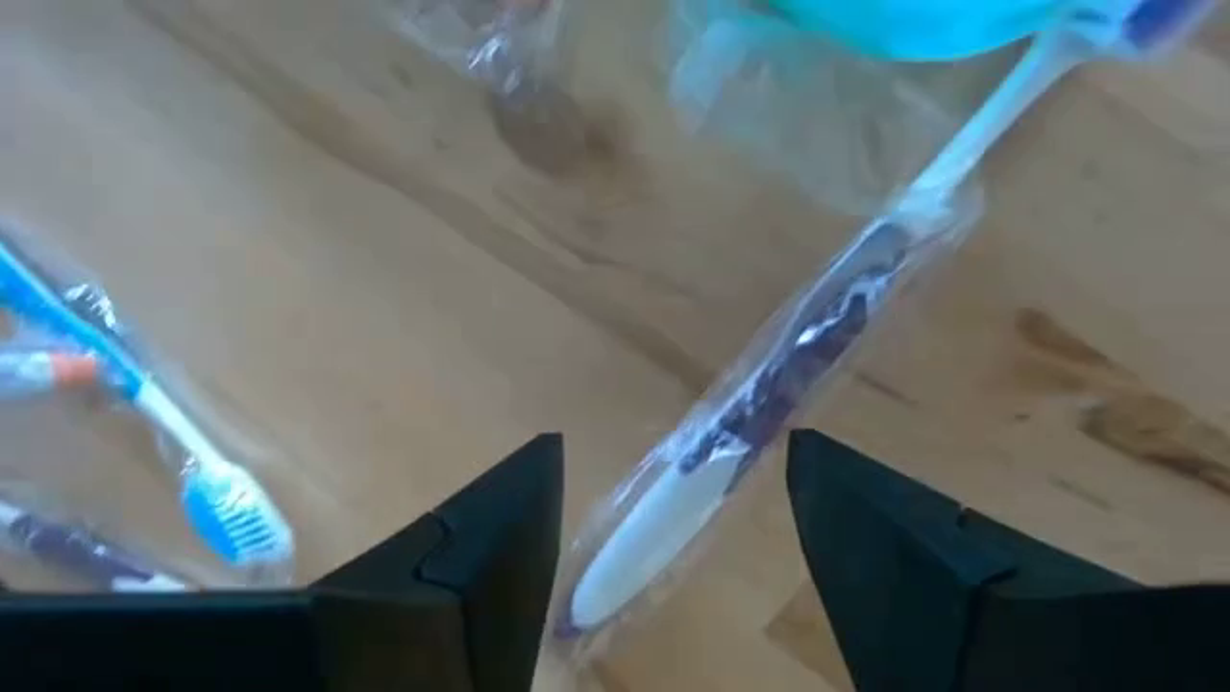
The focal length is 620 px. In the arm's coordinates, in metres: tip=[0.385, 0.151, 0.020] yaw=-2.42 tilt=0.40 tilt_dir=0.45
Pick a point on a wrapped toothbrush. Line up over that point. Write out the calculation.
Wrapped toothbrush: pixel (771, 416)
Spot straight below the gripper: (719, 409)
Gap right in the picture ≈ 0.011 m
Gap up in the picture ≈ 0.000 m
Picture right, in the arm's axes = (cos(yaw), sin(yaw)) = (cos(-2.42), sin(-2.42)) = (-0.751, -0.661)
Picture up, in the arm's axes = (-sin(yaw), cos(yaw)) = (0.661, -0.751)
Move = gap right × picture right + gap up × picture up = 0.011 × (-0.751, -0.661) + 0.000 × (0.661, -0.751) = (-0.008, -0.007) m
Target = tip + move = (0.385, 0.151) + (-0.008, -0.007) = (0.377, 0.144) m
Length of the move = √((-0.008)² + (-0.007)²) = 0.011 m
Lined up before moving (within 0.02 m)? 0.011 < 0.02, so yes
